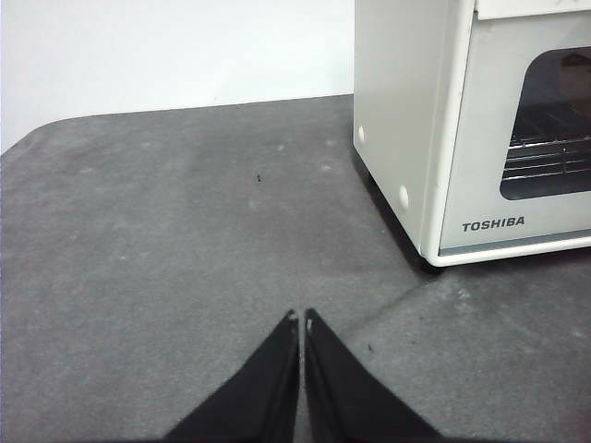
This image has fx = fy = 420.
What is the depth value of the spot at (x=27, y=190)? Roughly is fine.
47 centimetres.

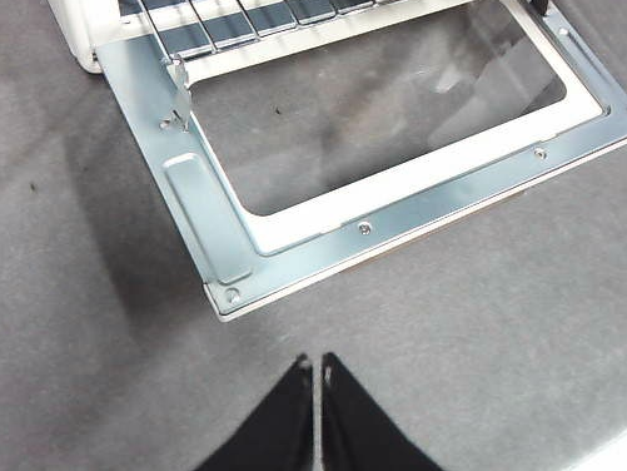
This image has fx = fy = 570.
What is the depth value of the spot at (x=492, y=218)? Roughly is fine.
36 centimetres.

